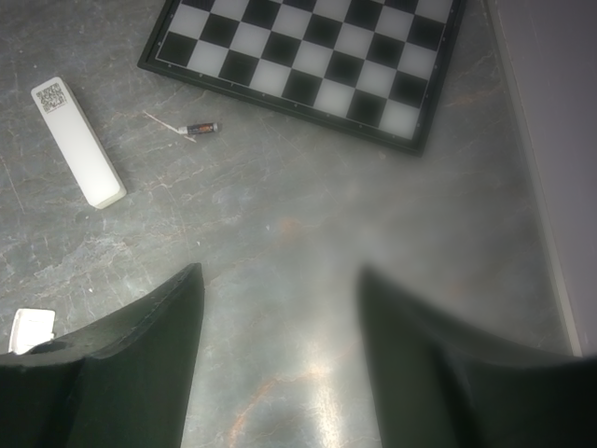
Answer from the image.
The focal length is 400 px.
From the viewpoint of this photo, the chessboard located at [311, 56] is 0.431 m away.
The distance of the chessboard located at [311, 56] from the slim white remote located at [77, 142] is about 0.260 m.
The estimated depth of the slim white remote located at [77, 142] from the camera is 0.405 m.
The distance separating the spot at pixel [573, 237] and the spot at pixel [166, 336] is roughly 0.441 m.
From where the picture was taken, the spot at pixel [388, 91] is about 0.427 m away.
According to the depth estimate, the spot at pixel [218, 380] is 0.387 m from the camera.
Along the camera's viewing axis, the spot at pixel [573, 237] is 0.412 m out.
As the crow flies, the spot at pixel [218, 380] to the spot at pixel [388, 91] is 0.340 m.
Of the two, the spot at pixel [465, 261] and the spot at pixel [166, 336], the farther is the spot at pixel [465, 261].
